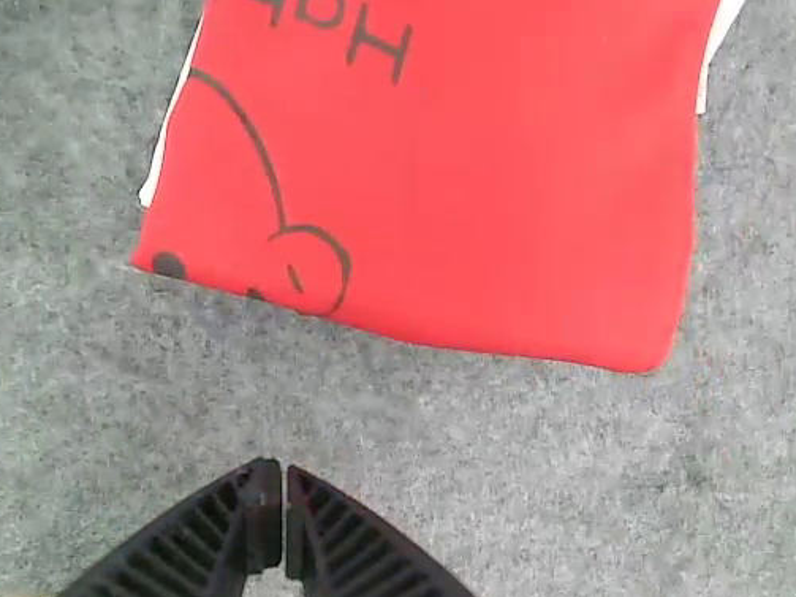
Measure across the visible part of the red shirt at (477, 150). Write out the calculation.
Real span ≈ 14.0 cm
Edge pixels: (168, 109), (694, 180)
Span in the image = √((694 - 168)² + (180 - 109)²) = 531 px
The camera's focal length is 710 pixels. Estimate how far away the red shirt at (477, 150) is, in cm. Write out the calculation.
Distance from the camera = focal length · real span / span in the image = 710 · 14.0 / 531 = 18.7 cm
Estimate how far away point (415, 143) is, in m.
0.190
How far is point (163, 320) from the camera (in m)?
0.252
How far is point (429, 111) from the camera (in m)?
0.192
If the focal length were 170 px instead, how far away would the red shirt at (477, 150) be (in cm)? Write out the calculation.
Distance from the camera = focal length · real span / span in the image = 170 · 14.0 / 531 = 4.5 cm
